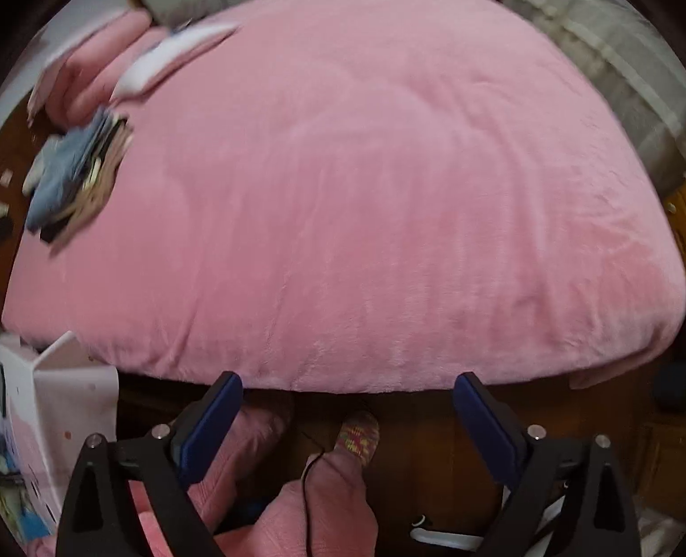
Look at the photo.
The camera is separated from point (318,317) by 9.8 inches.
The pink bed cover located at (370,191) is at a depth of 10.3 inches.
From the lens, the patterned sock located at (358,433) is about 24.3 inches away.
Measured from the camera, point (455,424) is 25.3 inches away.
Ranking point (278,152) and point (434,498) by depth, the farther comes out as point (434,498).
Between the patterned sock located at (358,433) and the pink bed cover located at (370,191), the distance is 23.6 inches.
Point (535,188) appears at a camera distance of 9.0 inches.
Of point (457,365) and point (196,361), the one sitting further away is point (196,361).
